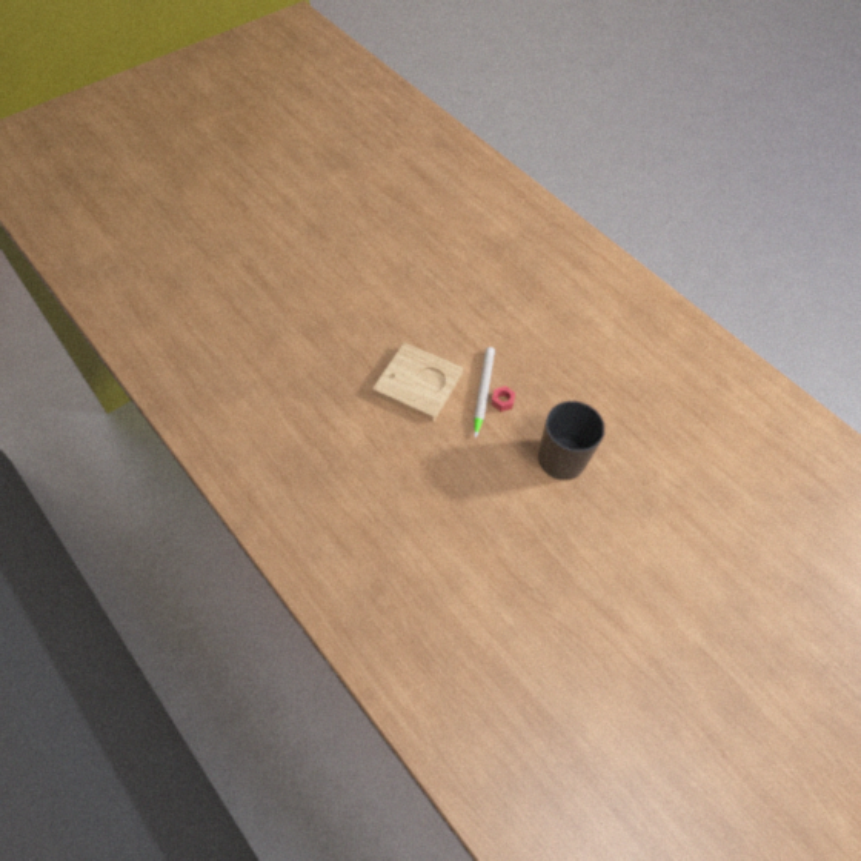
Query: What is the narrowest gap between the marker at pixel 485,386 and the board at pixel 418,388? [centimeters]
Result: 2.3 cm
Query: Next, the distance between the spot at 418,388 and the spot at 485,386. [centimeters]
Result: 7.9 cm
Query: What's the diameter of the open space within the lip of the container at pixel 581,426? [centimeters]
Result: 6.0 cm
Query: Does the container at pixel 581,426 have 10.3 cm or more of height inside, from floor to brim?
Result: no
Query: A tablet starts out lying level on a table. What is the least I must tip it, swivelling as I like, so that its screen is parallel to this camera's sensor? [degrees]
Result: 31°
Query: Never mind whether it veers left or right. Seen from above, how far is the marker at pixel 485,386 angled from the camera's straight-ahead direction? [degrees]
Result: 6°
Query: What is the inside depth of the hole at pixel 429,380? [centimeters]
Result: 0.4 cm
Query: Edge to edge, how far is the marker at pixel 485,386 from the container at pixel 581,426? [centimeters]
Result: 7.2 cm
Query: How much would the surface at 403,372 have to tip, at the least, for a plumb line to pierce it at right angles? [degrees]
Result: 1°
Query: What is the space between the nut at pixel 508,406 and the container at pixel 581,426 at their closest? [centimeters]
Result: 5.7 cm
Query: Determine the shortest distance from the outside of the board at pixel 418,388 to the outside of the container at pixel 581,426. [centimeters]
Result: 12.4 cm
